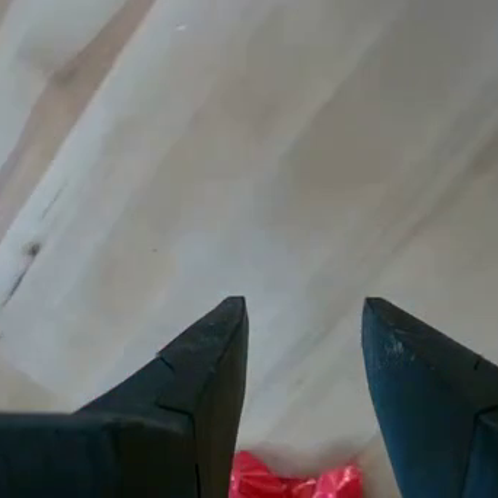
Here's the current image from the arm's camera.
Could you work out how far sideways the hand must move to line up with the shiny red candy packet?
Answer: Maybe 0.8 inches left.
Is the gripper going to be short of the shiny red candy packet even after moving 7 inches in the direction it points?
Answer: nope
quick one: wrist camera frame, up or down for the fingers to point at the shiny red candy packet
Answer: Needs to go down.
